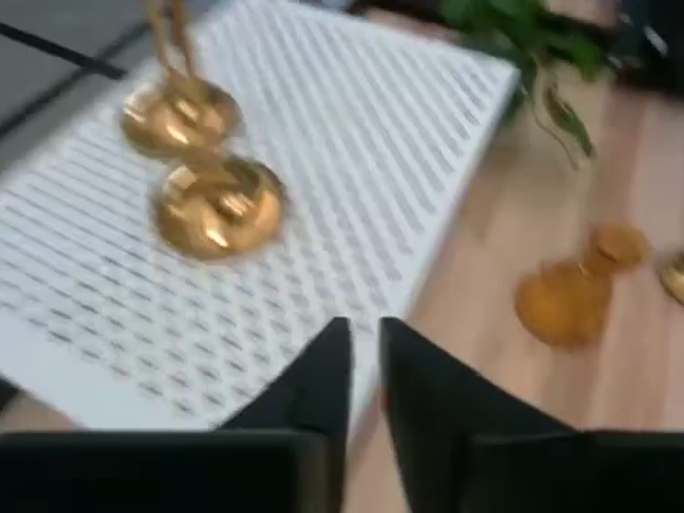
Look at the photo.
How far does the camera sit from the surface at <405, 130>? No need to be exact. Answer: 29 centimeters
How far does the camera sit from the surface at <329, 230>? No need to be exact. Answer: 25 centimeters
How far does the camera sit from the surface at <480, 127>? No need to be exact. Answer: 29 centimeters
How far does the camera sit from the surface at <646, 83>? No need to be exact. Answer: 58 centimeters
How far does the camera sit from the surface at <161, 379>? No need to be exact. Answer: 19 centimeters
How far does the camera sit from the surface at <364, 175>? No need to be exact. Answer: 27 centimeters
